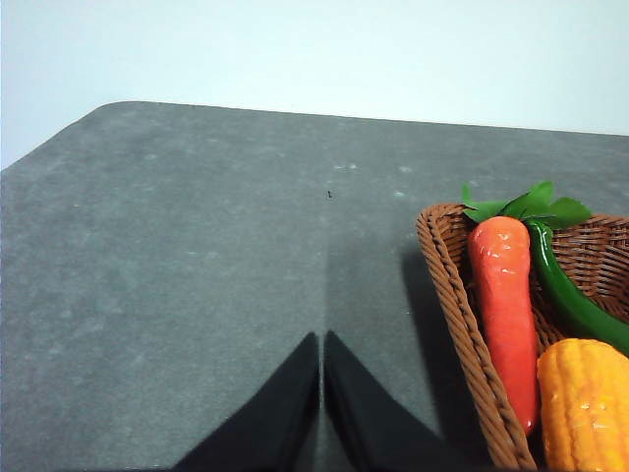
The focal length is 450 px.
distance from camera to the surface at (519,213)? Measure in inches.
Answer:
12.6
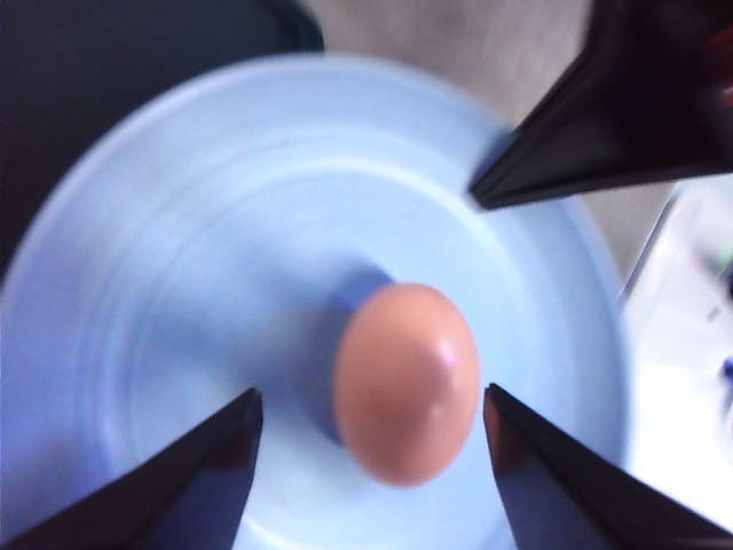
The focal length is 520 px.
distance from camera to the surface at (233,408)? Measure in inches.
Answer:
4.4
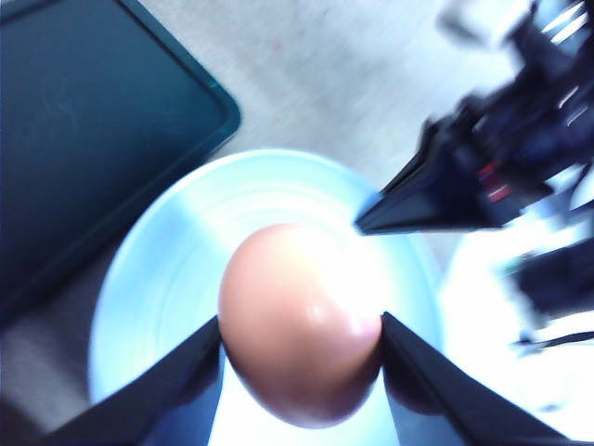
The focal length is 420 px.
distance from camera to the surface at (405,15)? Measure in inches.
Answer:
20.1
